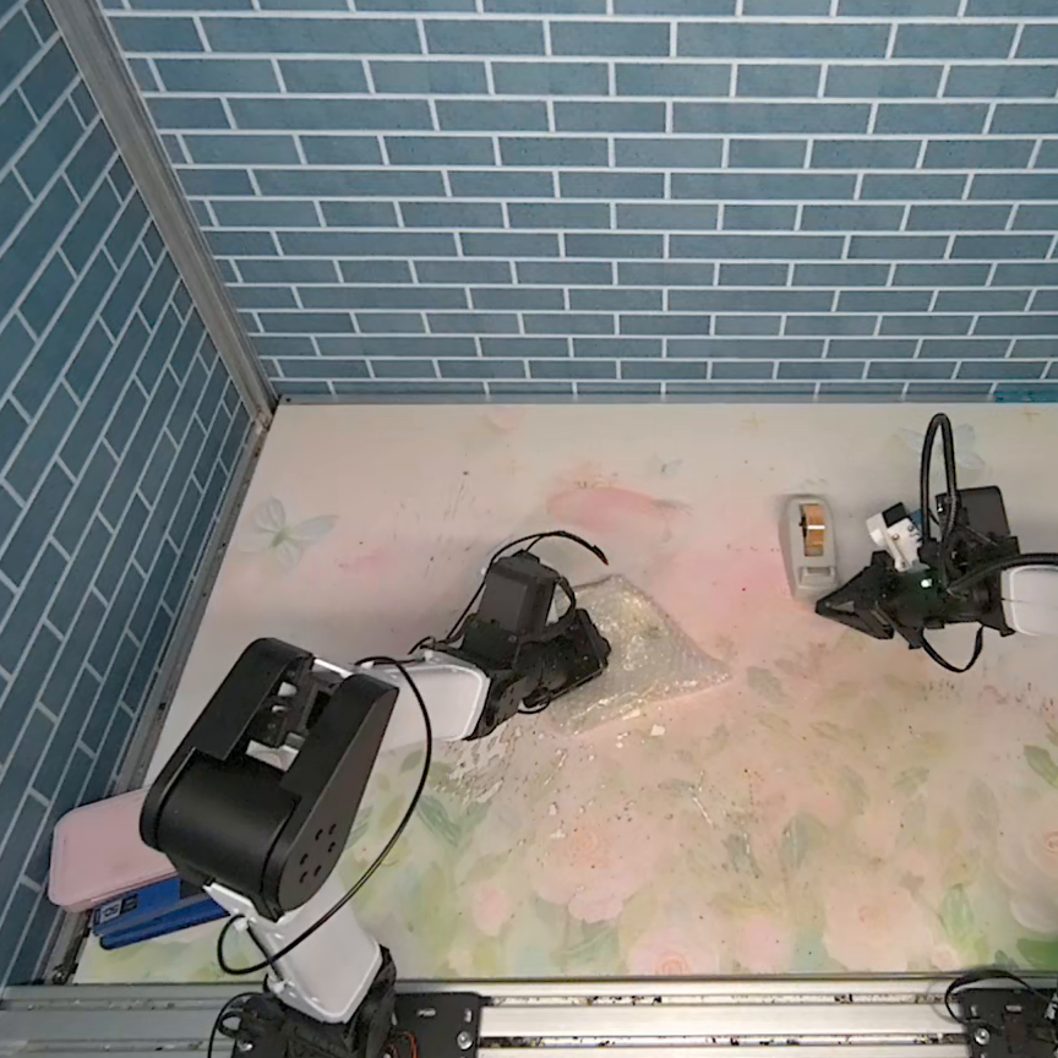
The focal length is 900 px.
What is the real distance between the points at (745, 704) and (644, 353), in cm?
49.5
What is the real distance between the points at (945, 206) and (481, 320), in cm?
58.5
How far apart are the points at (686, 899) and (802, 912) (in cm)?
10.7
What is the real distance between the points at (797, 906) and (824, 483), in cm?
50.9
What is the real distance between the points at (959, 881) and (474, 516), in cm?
66.3
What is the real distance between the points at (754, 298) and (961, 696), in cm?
53.3
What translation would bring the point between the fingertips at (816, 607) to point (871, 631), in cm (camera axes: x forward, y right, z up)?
-5.9, 4.6, -1.6
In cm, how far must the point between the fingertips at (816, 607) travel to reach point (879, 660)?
9.2
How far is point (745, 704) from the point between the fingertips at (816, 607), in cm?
13.0
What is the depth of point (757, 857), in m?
0.853
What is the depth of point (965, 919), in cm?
82.1
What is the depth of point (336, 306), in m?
1.145
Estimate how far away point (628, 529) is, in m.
1.092
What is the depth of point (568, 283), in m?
1.124
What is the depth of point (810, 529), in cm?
103.5
